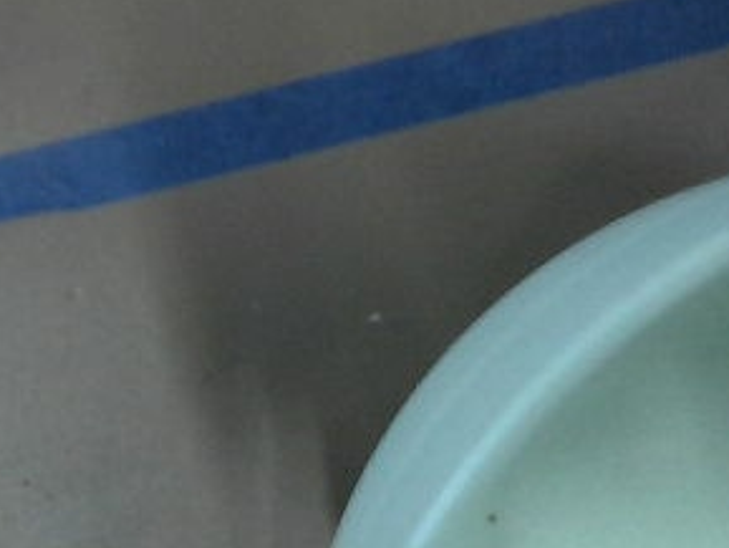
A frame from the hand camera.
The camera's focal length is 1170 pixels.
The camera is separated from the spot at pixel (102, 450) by 168 millimeters.
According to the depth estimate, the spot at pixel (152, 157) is 159 millimeters from the camera.
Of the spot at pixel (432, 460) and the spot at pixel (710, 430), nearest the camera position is the spot at pixel (432, 460).
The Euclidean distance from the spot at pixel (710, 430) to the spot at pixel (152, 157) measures 92 millimeters.
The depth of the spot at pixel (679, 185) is 171 millimeters.
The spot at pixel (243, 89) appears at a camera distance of 159 millimeters.
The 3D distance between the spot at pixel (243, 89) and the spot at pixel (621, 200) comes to 56 millimeters.
